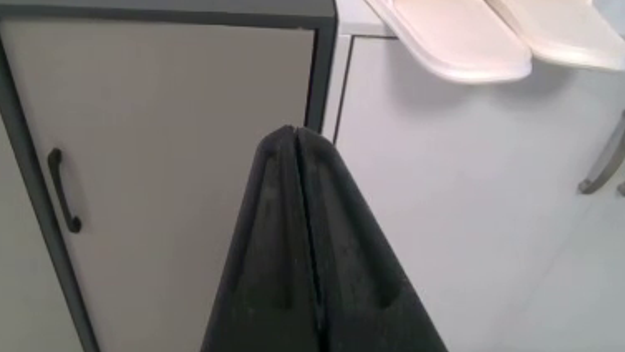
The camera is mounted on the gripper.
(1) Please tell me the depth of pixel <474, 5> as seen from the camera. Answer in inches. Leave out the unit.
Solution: 13.3
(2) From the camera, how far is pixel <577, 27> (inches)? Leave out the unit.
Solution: 12.8
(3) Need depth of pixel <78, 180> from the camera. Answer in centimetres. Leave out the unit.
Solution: 43.0
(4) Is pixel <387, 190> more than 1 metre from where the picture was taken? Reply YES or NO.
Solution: NO
